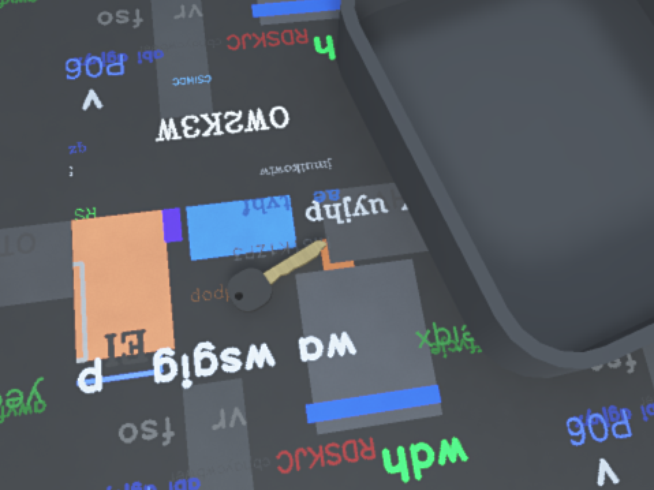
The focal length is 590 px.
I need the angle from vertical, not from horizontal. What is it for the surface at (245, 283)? 90°
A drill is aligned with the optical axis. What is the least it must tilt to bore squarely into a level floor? 19°
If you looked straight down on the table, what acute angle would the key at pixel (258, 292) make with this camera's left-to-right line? 34°
